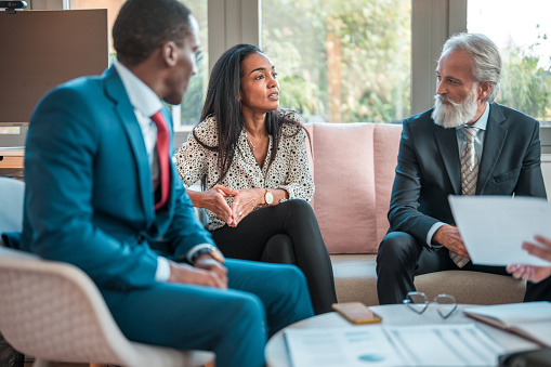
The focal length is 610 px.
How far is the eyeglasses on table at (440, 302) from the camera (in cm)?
162.3
